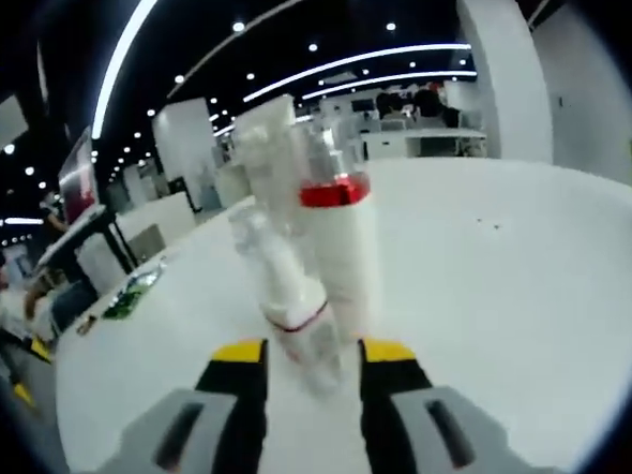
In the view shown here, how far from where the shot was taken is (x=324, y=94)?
16.754 feet

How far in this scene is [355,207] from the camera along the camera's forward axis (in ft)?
0.38

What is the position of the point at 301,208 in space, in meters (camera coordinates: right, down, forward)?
(-0.009, -0.017, 0.133)

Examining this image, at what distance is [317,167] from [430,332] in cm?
15.1

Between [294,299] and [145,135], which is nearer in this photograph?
[294,299]

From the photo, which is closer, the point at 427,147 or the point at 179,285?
the point at 179,285

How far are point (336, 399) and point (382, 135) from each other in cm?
242.8

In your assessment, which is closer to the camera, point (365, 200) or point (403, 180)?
point (365, 200)

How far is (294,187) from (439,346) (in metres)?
0.16

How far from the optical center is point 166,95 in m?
3.02

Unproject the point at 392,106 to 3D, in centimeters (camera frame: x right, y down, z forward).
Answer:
(128.9, -219.0, 316.0)

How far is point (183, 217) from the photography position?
1790mm

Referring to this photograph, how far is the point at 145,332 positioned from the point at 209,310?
0.364 feet

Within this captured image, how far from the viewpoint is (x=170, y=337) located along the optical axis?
20.8 cm

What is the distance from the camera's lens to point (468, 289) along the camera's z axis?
0.585ft

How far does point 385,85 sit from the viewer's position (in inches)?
178.49

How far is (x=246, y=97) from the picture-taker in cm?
474.6
